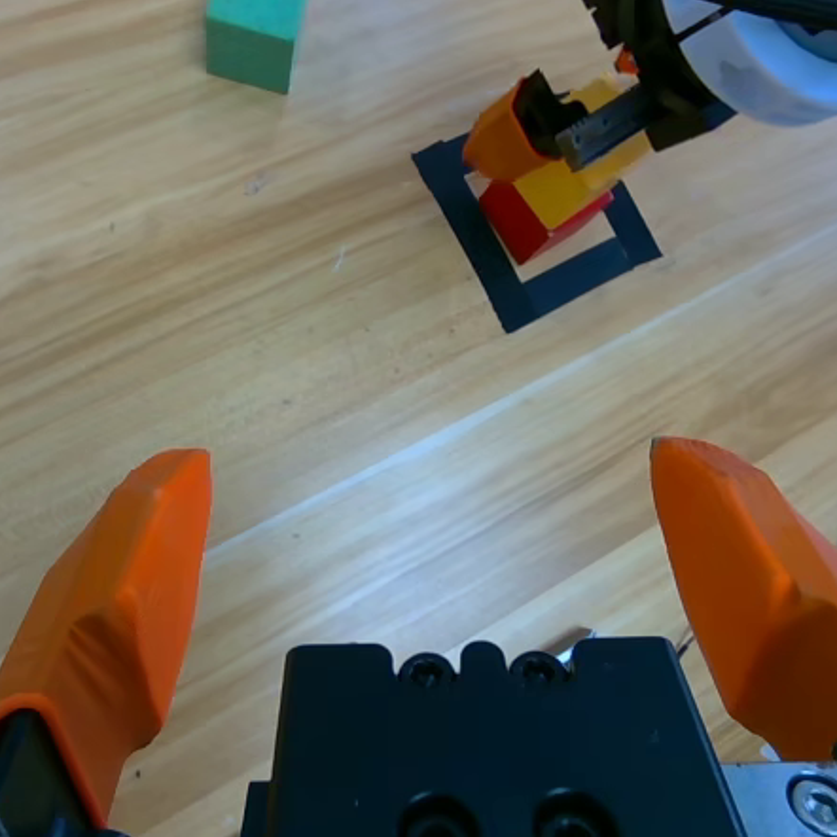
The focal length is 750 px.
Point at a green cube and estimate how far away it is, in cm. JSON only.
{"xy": [256, 8], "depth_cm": 32.6}
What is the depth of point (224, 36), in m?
0.33
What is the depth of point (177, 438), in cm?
33.2
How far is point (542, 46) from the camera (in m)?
0.40
